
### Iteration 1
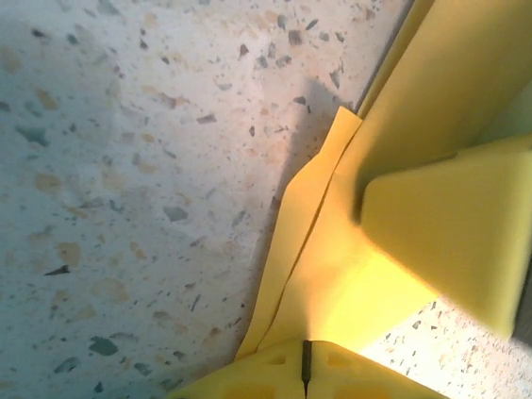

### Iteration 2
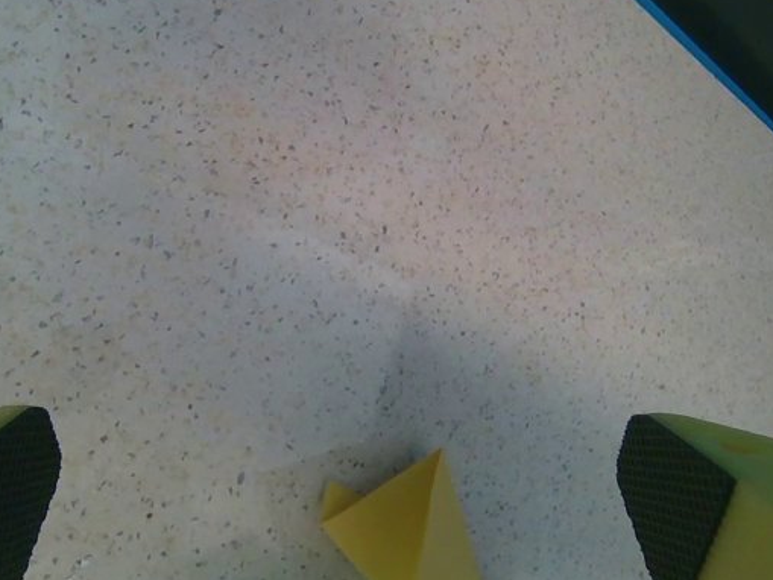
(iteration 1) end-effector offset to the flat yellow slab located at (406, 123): Right: 1.0 in, up: 2.1 in, forward: 1.1 in.
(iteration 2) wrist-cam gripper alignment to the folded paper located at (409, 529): Right: 1.3 in, down: 6.8 in.
